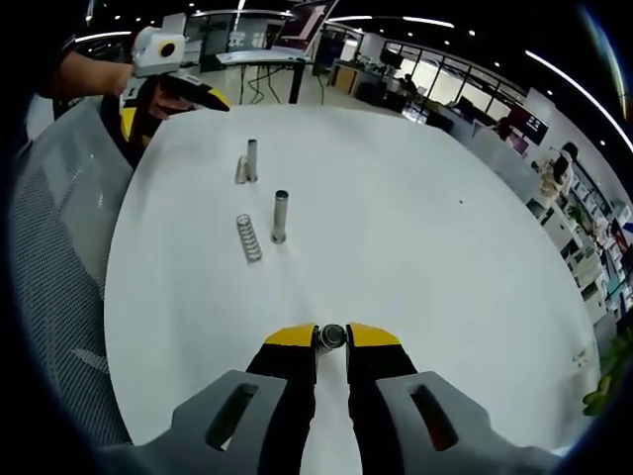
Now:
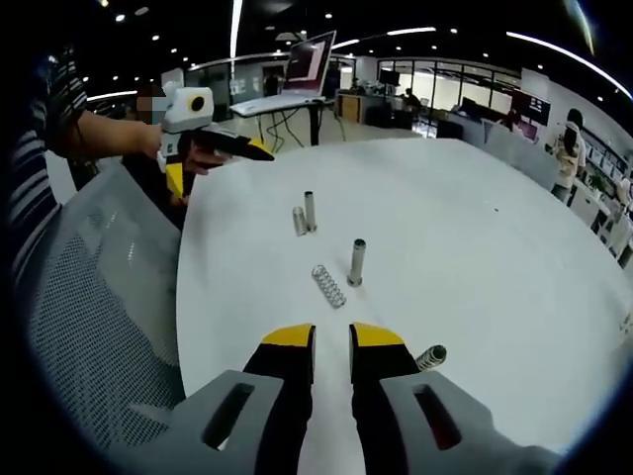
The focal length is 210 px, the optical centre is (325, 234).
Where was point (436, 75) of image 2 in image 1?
[441, 69]
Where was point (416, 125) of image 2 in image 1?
[407, 110]
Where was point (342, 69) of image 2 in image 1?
[347, 41]
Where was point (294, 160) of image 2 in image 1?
[262, 114]
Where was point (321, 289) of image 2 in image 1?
[242, 240]
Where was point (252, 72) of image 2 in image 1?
[256, 27]
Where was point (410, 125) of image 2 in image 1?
[401, 109]
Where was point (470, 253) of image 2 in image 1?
[418, 236]
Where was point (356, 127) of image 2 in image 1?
[344, 98]
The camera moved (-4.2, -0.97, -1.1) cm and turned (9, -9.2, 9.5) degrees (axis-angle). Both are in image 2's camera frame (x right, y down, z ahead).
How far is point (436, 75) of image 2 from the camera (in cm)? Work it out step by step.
Same point in image 1: (441, 69)
Lens distortion: too large to triangulate
Depth: about 373.2 cm
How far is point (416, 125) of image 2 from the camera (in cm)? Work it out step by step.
Same point in image 1: (407, 110)
Lens distortion: too large to triangulate
Depth: about 442.4 cm
